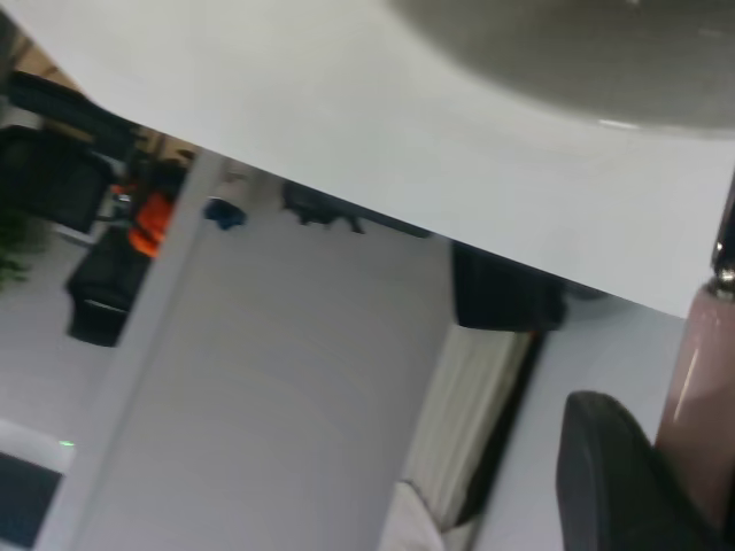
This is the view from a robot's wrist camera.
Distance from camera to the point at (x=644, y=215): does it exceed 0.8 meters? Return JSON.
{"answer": false}

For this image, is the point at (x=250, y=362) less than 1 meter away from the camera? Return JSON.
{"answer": false}

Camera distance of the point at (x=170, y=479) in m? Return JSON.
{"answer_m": 1.59}

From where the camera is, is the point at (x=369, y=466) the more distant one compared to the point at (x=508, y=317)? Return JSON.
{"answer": true}

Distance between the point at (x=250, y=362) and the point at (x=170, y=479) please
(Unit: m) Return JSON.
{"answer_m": 0.31}

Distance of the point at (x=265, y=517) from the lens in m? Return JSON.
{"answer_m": 1.58}

